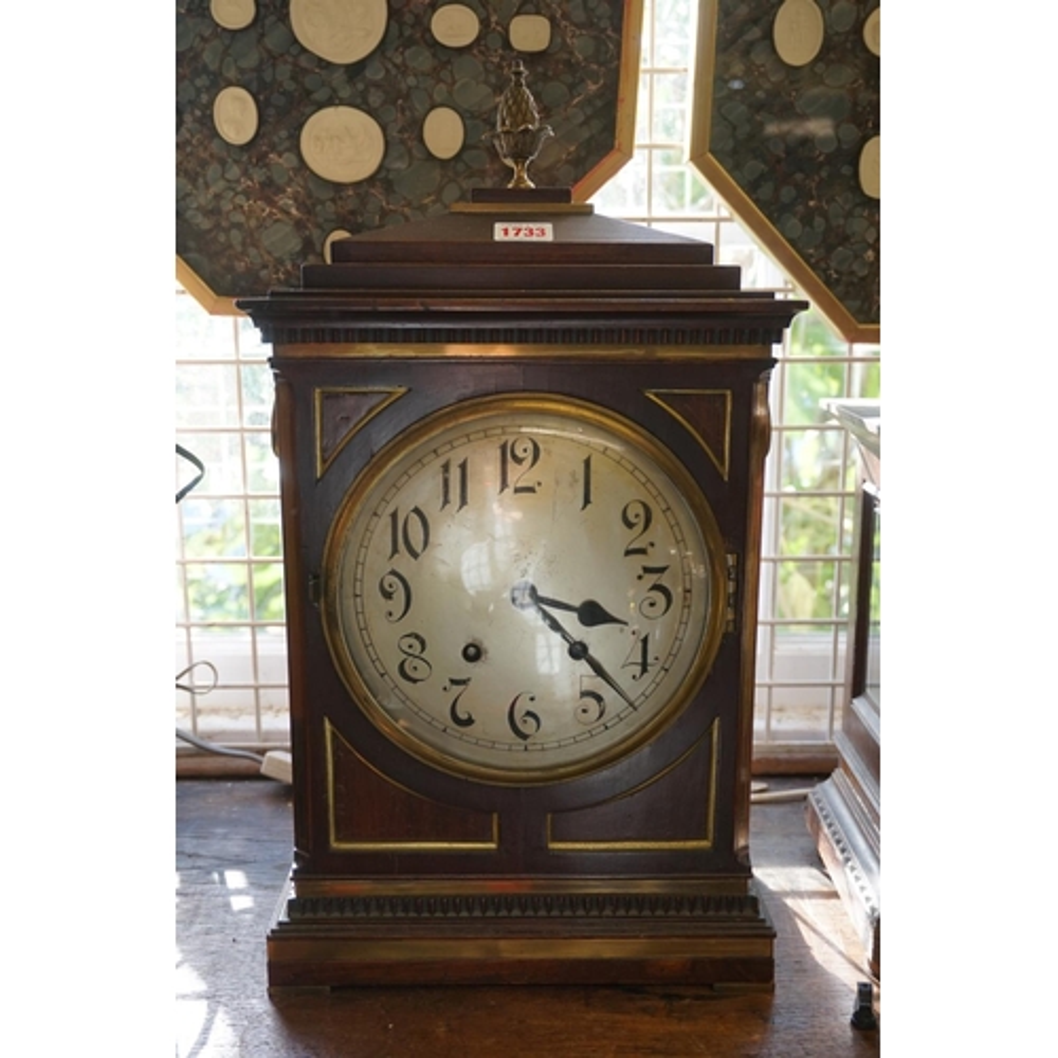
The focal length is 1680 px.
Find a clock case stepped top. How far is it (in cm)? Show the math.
Position in the image: (521, 282)
Edge pixels: (242, 299), (805, 303)
Size in pixels = √((805 − 242)² + (303 − 299)²) = 563 px
Real size ≈ 27.8 cm
Depth = focal length × real size / size in pixels = 1680 × 27.8 / 563 = 83.0 cm
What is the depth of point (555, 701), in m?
0.86
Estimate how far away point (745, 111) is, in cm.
107.4
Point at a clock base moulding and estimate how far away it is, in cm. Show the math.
Position in the image: (519, 936)
Edge pixels: (269, 936), (773, 936)
Size in pixels = 773 − 269 = 504 px
Real size ≈ 25.9 cm
Depth = focal length × real size / size in pixels = 1680 × 25.9 / 504 = 86.3 cm
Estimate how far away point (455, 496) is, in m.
0.84
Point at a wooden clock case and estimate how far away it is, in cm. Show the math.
Position in the image: (436, 824)
Edge pixels: (519, 195), (519, 976)
Size in pixels = 976 − 195 = 781 px
Real size ≈ 40.0 cm
Depth = focal length × real size / size in pixels = 1680 × 40.0 / 781 = 86.0 cm
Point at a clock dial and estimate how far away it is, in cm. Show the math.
Position in the image: (523, 589)
Edge pixels: (329, 623), (722, 555)
Size in pixels = √((722 − 329)² + (623 − 555)²) = 399 px
Real size ≈ 20.2 cm
Depth = focal length × real size / size in pixels = 1680 × 20.2 / 399 = 85.1 cm
